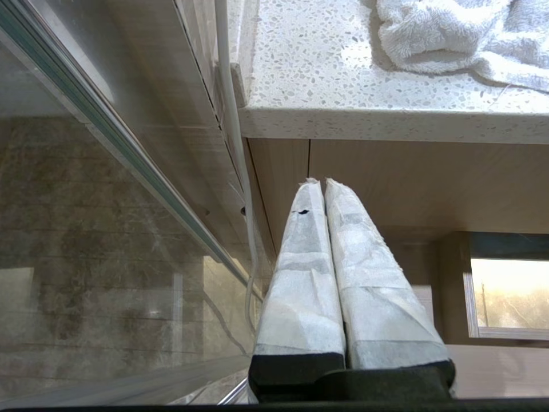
1. how far away is point x=539, y=138 from the camera in this shot
Approximately 27.1 cm.
2. Please tell me the depth of point x=14, y=285 as seen from the camera.
Approximately 104.5 cm.
3. Does point x=267, y=113 or point x=101, y=298 sit farther from the camera?
Point x=101, y=298.
4. Tell me whether point x=474, y=202 is closer to the camera than point x=456, y=242.
Yes.
5. Can you tell if point x=444, y=290 is more than 96 cm away from the camera?
No.
